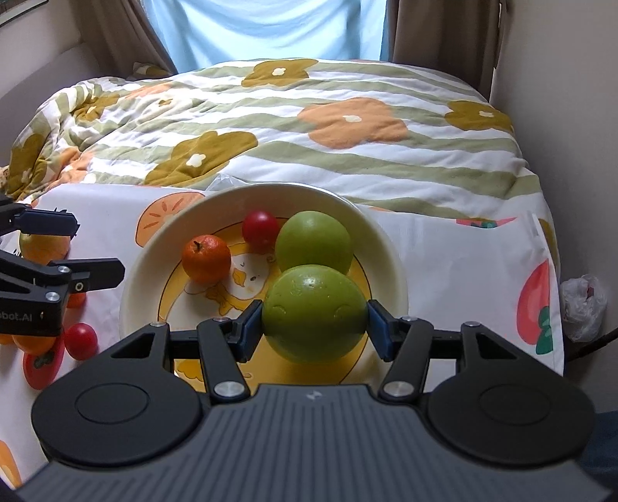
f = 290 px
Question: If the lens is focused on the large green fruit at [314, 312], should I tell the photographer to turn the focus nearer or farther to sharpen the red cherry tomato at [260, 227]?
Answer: farther

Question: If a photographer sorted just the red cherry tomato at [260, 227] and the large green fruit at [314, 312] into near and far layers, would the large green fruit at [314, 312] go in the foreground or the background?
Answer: the foreground

